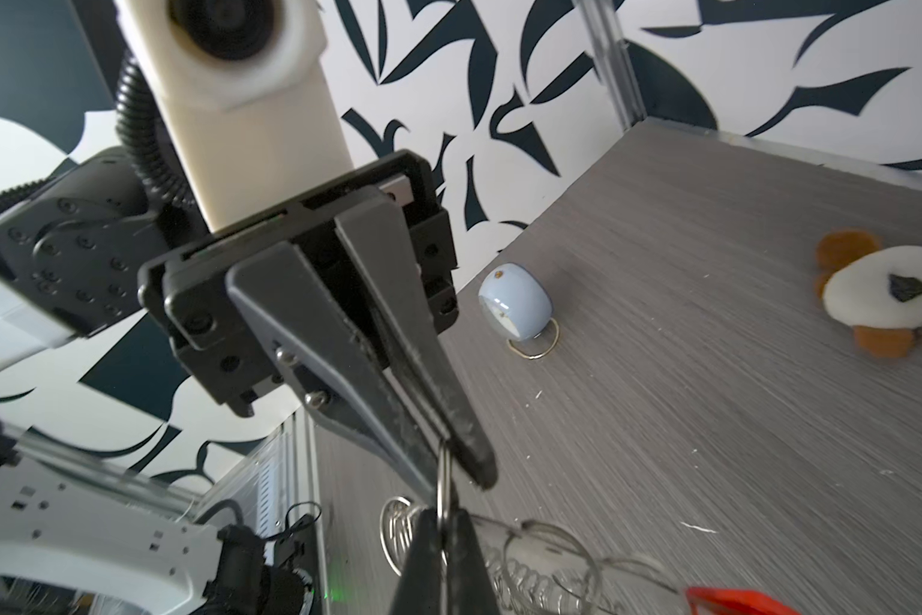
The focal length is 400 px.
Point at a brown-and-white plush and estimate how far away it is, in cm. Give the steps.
Position in the image: (893, 289)
Edge pixels: (889, 357), (918, 246)
Size in pixels = √((918 − 889)² + (357 − 246)²) = 115 px
True size ≈ 8.4 cm
Distance = focal length × true size / size in pixels = 400 × 8.4 / 115 = 29.2 cm
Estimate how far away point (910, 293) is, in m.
0.291
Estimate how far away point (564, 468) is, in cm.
40.2
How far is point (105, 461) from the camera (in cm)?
66.8
